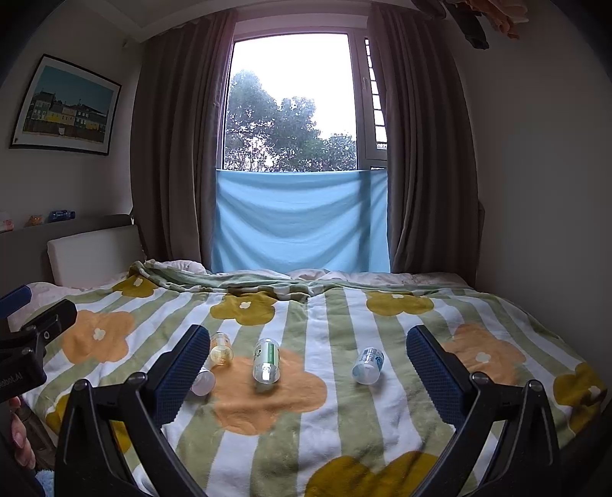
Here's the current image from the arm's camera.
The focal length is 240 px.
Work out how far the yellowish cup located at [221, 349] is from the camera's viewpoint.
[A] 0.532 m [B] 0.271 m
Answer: A
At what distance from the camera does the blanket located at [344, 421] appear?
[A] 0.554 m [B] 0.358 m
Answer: B
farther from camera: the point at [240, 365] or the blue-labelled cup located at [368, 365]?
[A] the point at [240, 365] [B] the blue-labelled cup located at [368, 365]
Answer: A
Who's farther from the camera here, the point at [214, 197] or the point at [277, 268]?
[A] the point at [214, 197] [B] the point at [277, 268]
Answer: B
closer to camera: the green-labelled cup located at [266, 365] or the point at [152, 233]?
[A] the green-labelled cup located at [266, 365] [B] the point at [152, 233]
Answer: A
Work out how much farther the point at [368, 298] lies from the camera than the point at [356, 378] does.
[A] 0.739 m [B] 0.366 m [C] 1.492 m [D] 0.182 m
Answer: B
